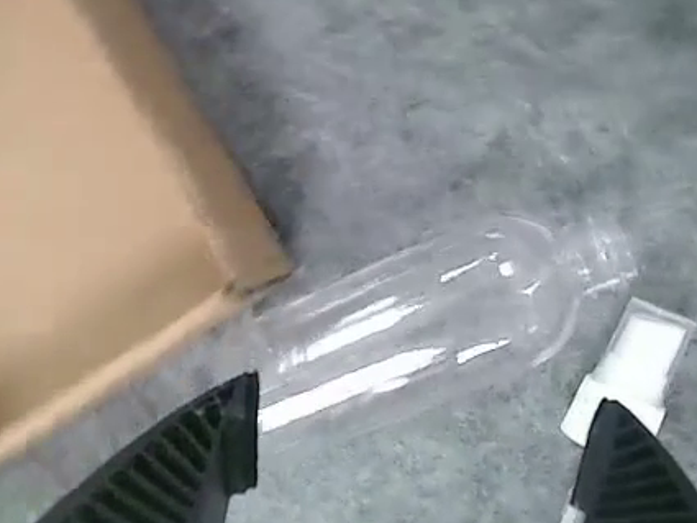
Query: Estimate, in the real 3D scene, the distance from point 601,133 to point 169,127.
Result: 122 millimeters or so.
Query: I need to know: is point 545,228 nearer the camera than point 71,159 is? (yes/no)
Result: Yes.
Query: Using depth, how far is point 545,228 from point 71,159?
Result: It's about 157 millimeters.
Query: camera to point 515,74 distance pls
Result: Point 515,74 sits about 214 millimeters away.
